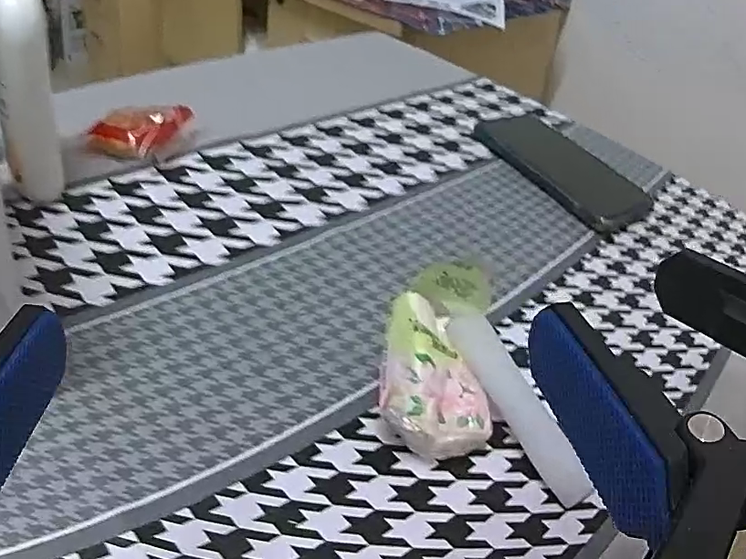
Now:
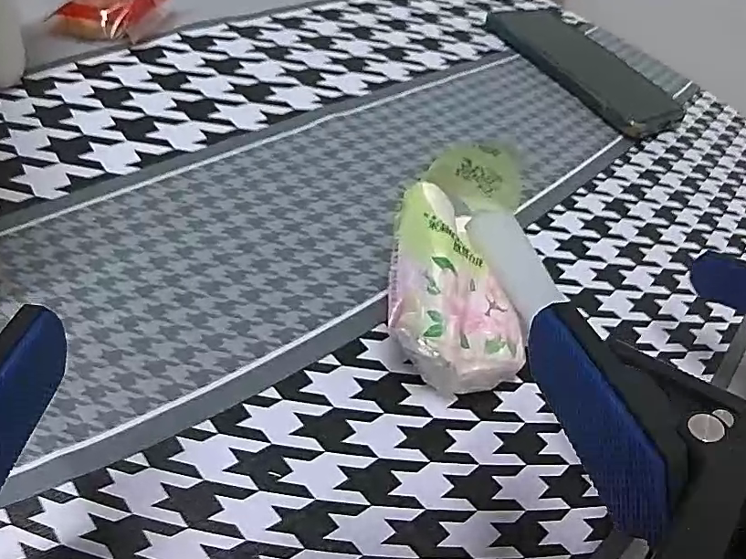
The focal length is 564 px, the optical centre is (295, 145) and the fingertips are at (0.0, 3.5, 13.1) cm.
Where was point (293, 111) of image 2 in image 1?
[302, 227]
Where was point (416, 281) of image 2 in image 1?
[401, 373]
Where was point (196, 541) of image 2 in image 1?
out of view
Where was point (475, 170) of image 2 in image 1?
[452, 280]
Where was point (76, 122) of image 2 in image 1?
[114, 237]
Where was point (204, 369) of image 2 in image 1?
[235, 443]
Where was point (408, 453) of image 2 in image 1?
[398, 505]
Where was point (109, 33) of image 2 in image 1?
[137, 153]
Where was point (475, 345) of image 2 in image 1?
[449, 421]
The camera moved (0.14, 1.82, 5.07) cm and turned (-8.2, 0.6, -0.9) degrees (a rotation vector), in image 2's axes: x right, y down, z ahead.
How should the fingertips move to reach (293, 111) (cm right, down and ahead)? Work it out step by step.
In image 1: (302, 227)
Lens distortion: small
Corrected for the turn = (302, 227) rotated by (8.2, -0.6, 0.9) degrees = (295, 146)
Disparity in y = 146 - 111 = 35 px
Pixels from centre = 146 - 145 = 1 px
Depth = (focal length · move down - pixels from centre · move ahead) / disparity = (564 · 1.82 - 1 · 5.07) / 35 = (1026.48 - 5.07) / 35 = 1021.41 / 35 = 29.2 cm
Right of the camera = (x - centre x) · depth / focal length = (293 - 295) · 29.2 / 564 = -0.1 cm
Down from the camera = (y - centre y) · depth / focal length = (111 - 145) · 29.2 / 564 = -1.8 cm
From the fingertips = (right, down, depth) - fingertips = (-0.1, -1.8, 29.2) - (0.0, 3.5, 13.1) = (-0.1, -5.3, 16.1) cm
Between the fingers? no
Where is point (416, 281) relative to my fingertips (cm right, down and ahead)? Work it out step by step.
In image 1: (401, 373)
Lens distortion: too large to triangulate
Estimated depth ≈ 16.8 cm
Right of the camera ≈ 3.8 cm
Down from the camera ≈ 4.2 cm
From the fingertips = (right, down, depth) - fingertips = (3.8, 4.2, 16.8) - (0.0, 3.5, 13.1) = (3.8, 0.7, 3.7) cm
Between the fingers? no
